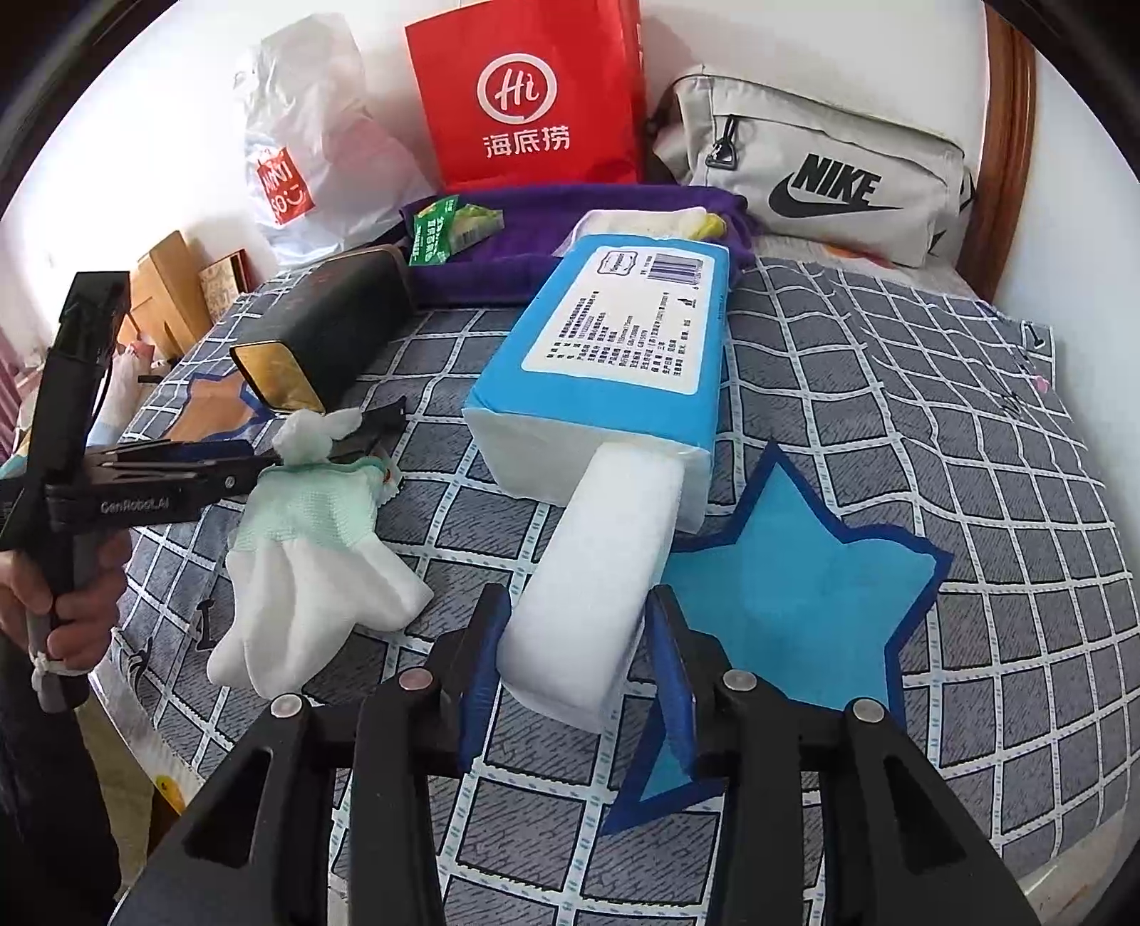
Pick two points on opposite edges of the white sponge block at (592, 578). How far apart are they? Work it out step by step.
Physical size ≈ 3.0 cm
Edge pixels: (541, 560), (645, 598)
Apparent size = √((645 − 541)² + (598 − 560)²) = 111 px
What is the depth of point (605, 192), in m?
0.375
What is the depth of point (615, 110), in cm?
31.2
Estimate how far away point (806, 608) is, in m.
0.142
